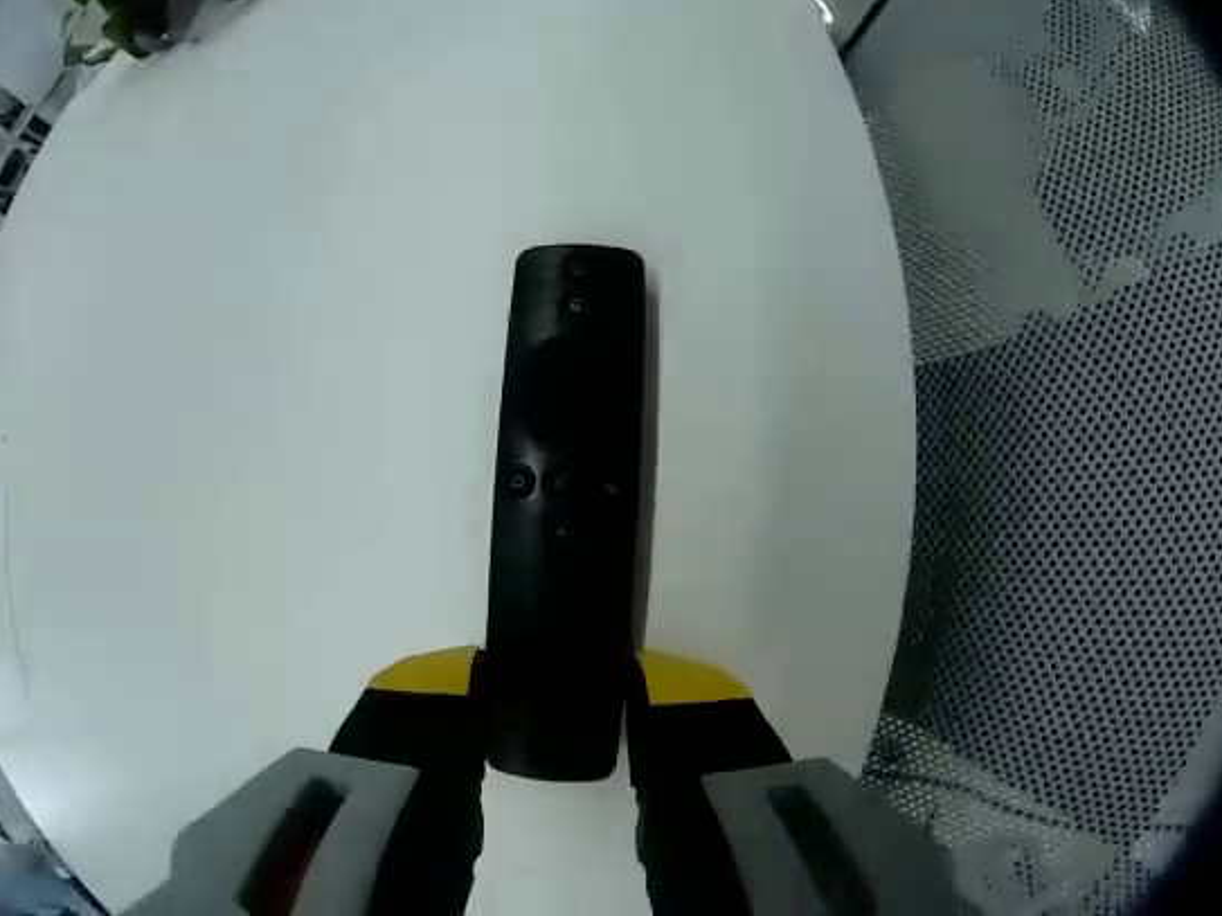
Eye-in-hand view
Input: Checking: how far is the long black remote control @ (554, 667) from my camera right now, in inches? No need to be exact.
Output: approximately 4 in
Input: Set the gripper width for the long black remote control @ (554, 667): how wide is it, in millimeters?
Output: approximately 35 mm
